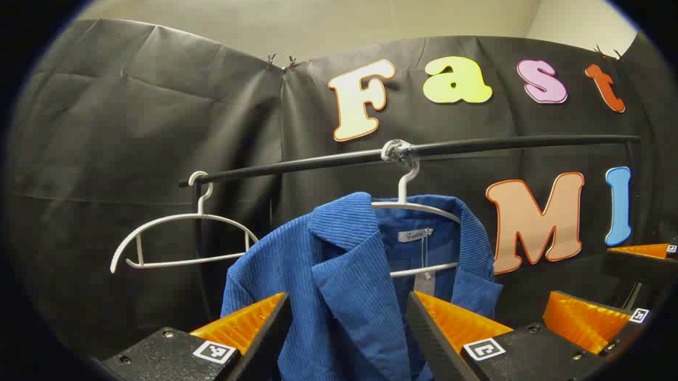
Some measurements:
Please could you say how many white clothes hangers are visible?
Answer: There are two white clothes hangers.
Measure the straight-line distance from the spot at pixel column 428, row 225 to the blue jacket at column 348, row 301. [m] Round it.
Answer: Close to 0.14 metres.
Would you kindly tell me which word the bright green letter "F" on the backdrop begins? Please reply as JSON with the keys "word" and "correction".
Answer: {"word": "Fast", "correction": "The letter F is pale yellow with an orange edge, not bright green."}
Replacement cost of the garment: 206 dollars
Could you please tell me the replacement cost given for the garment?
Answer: 206 dollars
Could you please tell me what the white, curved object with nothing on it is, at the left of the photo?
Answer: An empty clothes hanger
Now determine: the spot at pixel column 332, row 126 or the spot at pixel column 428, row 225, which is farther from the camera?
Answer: The spot at pixel column 332, row 126 is the more distant one.
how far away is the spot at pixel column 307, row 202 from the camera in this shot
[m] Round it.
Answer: It's roughly 0.74 metres from the lens.
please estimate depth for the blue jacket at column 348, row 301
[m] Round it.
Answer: Maybe 0.15 metres.
